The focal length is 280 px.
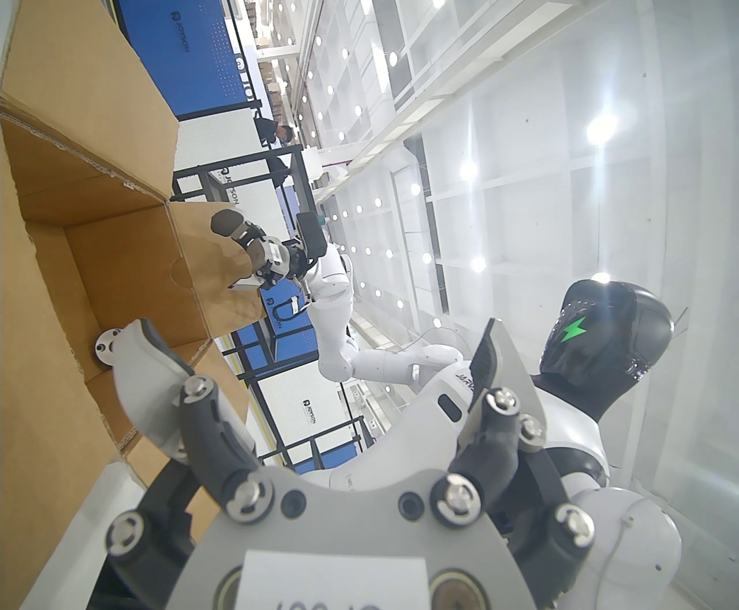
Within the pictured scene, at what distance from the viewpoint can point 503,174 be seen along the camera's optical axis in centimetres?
343.7

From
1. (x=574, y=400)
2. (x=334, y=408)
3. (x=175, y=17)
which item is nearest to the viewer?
(x=574, y=400)

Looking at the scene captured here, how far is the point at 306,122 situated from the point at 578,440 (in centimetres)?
820.9

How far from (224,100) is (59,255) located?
9.602 ft

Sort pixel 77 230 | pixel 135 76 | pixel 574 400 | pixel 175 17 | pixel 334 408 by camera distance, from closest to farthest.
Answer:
1. pixel 135 76
2. pixel 77 230
3. pixel 574 400
4. pixel 175 17
5. pixel 334 408

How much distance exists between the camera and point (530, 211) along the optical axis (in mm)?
3255

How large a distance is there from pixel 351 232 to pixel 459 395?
743.7cm

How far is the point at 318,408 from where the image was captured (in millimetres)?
3619

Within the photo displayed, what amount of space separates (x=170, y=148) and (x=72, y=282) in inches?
9.48

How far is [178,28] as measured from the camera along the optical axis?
2.224 metres

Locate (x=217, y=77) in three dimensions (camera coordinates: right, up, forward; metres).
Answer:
(-1.245, 2.135, 2.403)

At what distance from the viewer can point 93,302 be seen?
0.411 meters

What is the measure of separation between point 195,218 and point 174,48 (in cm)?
312.9

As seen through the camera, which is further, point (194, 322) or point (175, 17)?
point (175, 17)

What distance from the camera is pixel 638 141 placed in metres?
2.094

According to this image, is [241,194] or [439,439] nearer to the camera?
[439,439]

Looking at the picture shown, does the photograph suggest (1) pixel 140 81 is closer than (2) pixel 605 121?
Yes

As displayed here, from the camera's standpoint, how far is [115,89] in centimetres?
23.7

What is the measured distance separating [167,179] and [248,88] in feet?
9.897

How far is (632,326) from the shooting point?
44.5 cm

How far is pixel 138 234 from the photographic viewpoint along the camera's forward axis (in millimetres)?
418

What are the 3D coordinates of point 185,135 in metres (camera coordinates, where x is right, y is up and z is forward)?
(-1.561, 1.631, 2.479)

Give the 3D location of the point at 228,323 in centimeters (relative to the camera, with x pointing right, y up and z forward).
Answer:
(-22.3, -2.4, 49.4)
